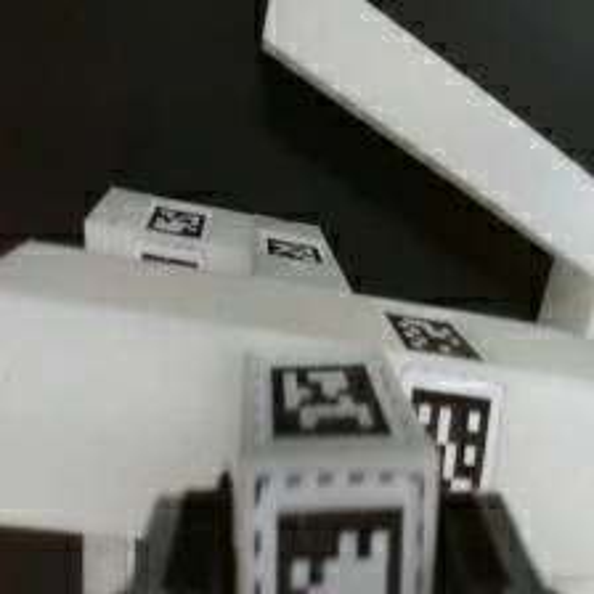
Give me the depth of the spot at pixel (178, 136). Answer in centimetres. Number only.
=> 18.1
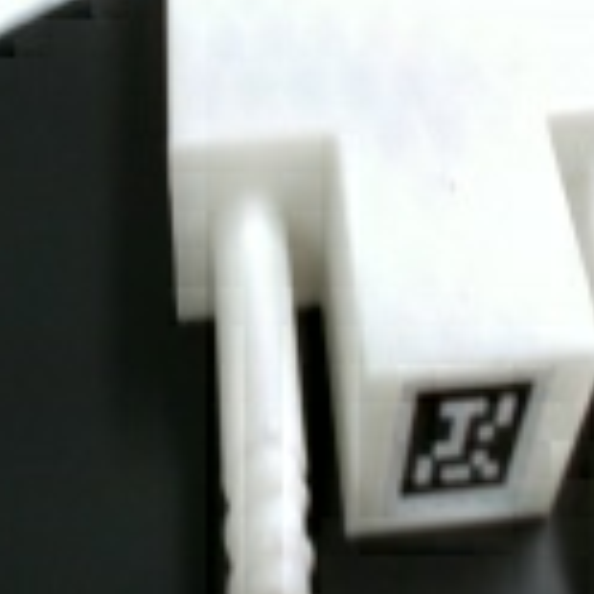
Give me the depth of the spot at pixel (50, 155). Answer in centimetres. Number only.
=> 17.2
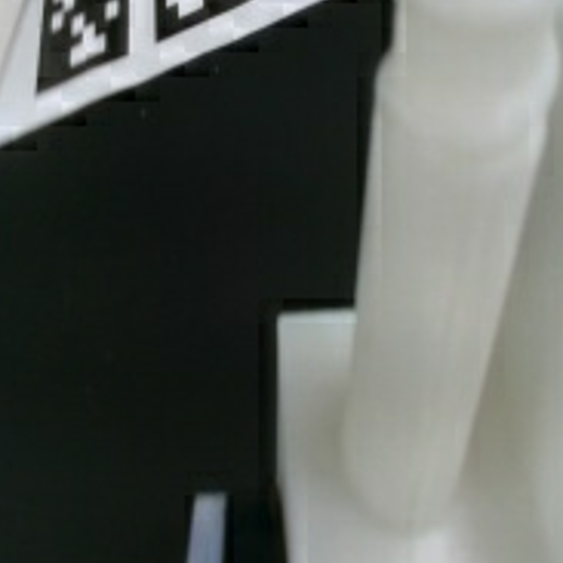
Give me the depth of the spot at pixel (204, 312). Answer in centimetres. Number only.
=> 17.9
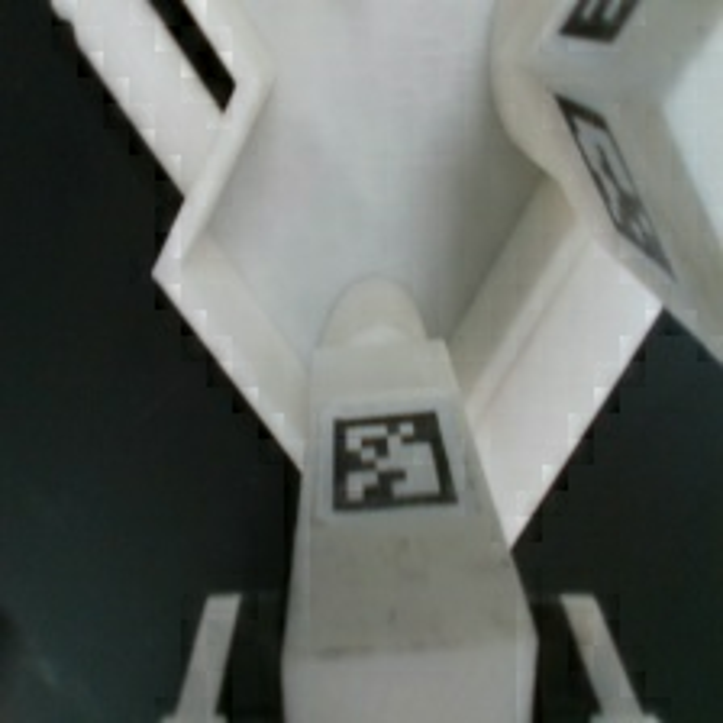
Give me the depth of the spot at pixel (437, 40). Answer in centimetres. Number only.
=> 13.4
